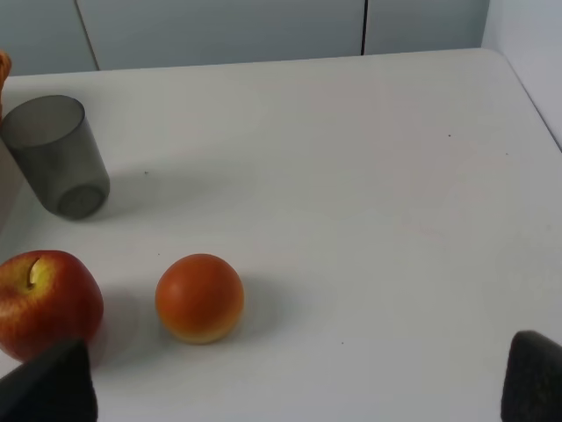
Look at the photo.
1. Depth check: which is nearer the camera, the grey translucent cup or the round orange fruit?
1) the round orange fruit
2) the grey translucent cup
1)
2. Report the depth value at the red apple.
1) 7 inches
2) 14 inches
2)
3. Does the round orange fruit fit in 5.1 inches of space side to side?
1) No
2) Yes
2)
